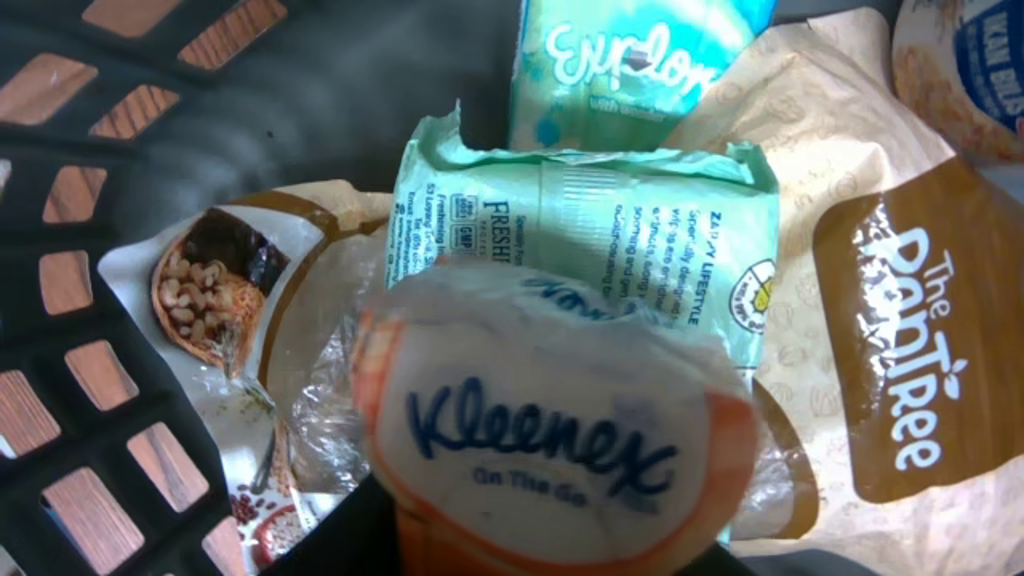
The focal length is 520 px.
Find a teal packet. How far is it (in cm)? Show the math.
Position in the image: (645, 223)
Endpoints: (395, 201), (773, 266)
Apparent span = √((773 − 395)² + (266 − 201)²) = 384 px
Real span ≈ 6.3 cm
Depth = focal length × real span ÷ apparent span = 520 × 6.3 ÷ 384 = 8.5 cm
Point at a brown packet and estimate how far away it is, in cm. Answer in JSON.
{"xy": [925, 519], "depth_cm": 11.9}
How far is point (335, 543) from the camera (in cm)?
6.0
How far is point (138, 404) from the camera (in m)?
0.15
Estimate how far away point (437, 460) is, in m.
0.06
